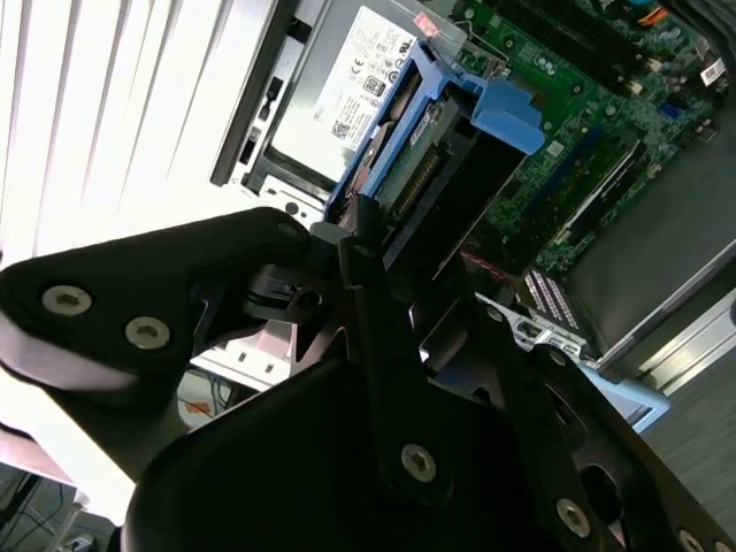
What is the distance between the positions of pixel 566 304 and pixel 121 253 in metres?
0.45

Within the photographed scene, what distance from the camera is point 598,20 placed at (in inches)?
14.45

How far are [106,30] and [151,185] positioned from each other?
0.15m

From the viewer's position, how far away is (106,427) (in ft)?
0.21

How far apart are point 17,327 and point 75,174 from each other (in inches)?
20.16

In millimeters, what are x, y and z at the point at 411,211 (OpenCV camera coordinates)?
(13, -19, 136)

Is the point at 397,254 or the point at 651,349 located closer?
the point at 397,254

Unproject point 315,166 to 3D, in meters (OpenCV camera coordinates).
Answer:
(-0.034, -0.072, 0.307)

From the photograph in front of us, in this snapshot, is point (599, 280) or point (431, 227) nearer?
point (431, 227)

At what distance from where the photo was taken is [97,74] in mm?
428

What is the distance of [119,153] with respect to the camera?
1.543 feet

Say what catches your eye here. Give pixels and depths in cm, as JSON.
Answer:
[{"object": "disk", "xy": [420, 161], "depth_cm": 13.4}]

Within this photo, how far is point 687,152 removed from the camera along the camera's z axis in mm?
415

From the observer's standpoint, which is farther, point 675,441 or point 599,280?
point 675,441

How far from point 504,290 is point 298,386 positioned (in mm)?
313

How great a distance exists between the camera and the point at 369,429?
0.07 metres

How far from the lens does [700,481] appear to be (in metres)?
2.08

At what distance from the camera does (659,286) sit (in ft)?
1.19
